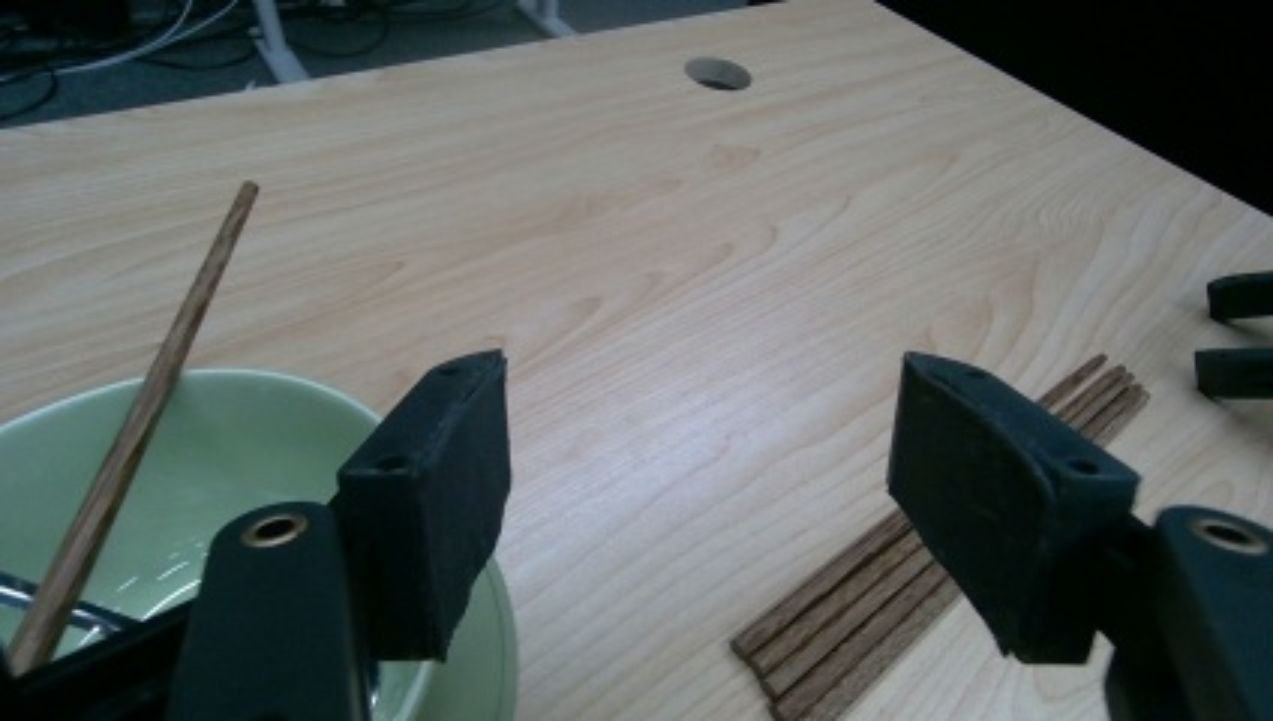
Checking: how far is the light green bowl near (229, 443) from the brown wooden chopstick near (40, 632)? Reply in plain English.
Somewhere around 2.4 inches.
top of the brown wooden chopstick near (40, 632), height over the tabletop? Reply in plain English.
Its top is 3.0 inches up.
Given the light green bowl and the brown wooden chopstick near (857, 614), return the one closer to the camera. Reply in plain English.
That's the light green bowl.
